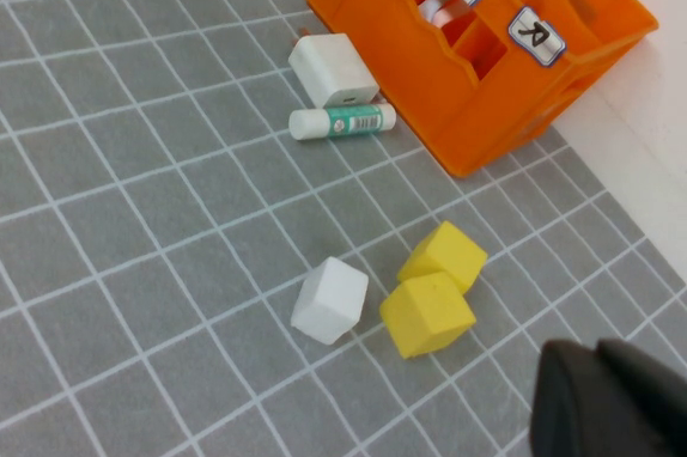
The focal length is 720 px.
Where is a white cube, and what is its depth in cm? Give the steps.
Location: (329, 302)
Opposite edges: (312, 337), (349, 264)
Span in the image = √((349 − 312)² + (337 − 264)²) = 82 px
True span ≈ 4.5 cm
Depth = focal length × true span / span in the image = 720 × 4.5 / 82 = 39.5 cm
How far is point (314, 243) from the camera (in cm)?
44.4
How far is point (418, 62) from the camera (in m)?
0.527
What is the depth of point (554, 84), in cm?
45.3
